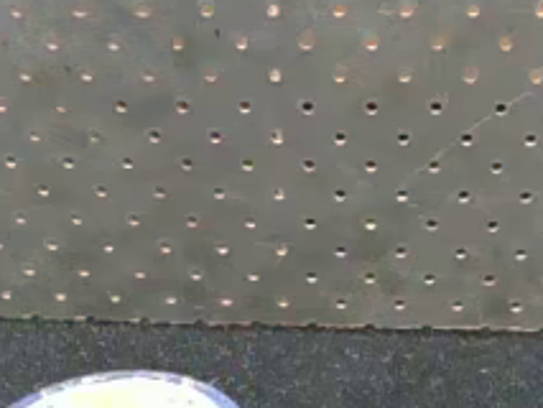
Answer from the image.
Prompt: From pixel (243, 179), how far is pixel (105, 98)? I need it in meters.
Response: ~0.066 m

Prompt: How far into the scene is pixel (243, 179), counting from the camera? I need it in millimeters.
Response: It's 359 mm away.

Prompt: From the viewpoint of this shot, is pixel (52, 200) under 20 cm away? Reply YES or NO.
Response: NO

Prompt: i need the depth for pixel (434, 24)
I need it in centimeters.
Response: Approximately 32.0 cm.

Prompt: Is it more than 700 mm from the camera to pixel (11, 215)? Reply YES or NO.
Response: NO

